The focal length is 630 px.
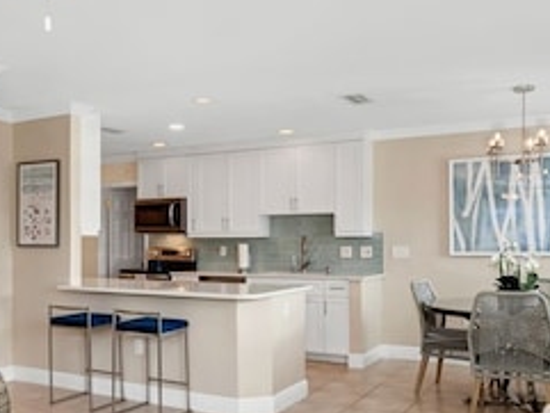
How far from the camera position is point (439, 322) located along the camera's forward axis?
18.9 feet

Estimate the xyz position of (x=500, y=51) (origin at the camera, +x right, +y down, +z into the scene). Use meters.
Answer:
(1.34, -0.92, 4.02)

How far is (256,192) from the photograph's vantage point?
23.3 feet

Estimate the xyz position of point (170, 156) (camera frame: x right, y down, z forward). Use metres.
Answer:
(-1.30, -0.59, 7.57)

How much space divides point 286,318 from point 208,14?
2.42 metres

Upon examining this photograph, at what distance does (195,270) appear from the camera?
762cm

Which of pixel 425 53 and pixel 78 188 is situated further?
pixel 78 188

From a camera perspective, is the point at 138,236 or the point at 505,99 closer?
the point at 505,99

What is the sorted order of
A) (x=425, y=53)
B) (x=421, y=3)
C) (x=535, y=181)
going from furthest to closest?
(x=535, y=181)
(x=425, y=53)
(x=421, y=3)

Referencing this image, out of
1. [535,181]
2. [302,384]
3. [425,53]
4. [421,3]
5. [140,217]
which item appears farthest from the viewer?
[140,217]

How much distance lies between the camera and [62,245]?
508 cm

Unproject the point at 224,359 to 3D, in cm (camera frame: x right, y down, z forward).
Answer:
(-37, 110, 441)

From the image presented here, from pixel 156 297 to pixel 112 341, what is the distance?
0.54m

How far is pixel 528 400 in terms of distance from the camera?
4737 millimetres

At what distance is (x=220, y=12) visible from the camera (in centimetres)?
324

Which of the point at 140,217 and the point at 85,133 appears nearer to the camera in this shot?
the point at 85,133

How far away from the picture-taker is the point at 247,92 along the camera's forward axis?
4909 mm

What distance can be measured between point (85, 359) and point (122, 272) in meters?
2.99

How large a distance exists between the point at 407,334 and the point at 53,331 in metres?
3.53

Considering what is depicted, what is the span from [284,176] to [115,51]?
3.45 m

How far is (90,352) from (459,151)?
13.0 feet

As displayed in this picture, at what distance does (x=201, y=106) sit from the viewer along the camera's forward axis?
5338 millimetres

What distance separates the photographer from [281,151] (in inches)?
278
